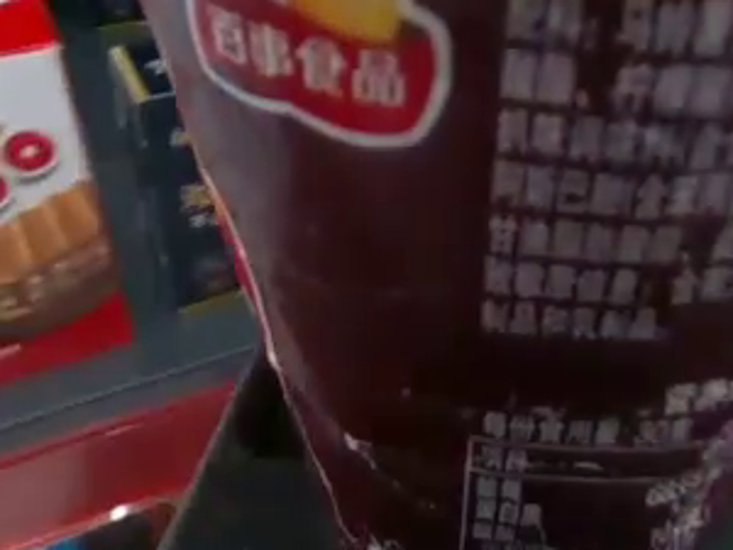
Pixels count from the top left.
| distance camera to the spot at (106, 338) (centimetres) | 33.5 |
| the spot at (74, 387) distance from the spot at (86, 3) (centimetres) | 26.2 |
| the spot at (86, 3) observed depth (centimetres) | 48.1 |
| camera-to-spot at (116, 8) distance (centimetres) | 48.4 |
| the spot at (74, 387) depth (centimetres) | 32.6 |
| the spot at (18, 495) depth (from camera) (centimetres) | 31.9 |
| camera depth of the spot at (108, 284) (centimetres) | 32.0 |
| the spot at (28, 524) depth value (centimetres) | 32.7 |
